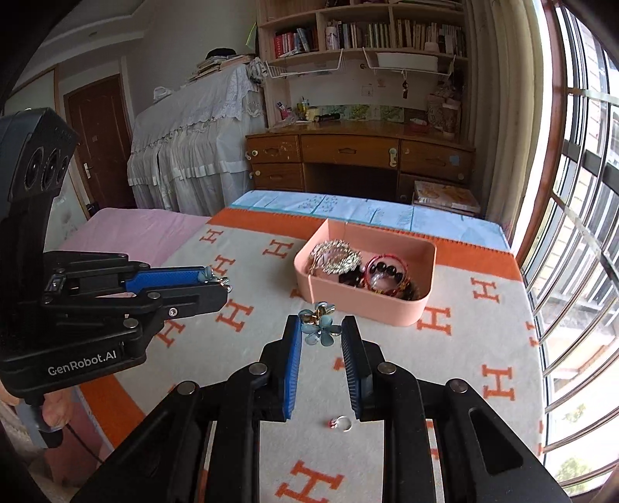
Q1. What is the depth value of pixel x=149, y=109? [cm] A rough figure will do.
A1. Approx. 138 centimeters.

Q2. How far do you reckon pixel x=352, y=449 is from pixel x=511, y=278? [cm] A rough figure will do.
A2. Approx. 36 centimeters.

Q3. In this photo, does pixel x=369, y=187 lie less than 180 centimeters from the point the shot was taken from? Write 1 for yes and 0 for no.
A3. 1

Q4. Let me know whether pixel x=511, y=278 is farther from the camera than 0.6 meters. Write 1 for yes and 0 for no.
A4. 0

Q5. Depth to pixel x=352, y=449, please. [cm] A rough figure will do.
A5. Approx. 17 centimeters.

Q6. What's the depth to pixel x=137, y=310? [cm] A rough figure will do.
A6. Approx. 8 centimeters.

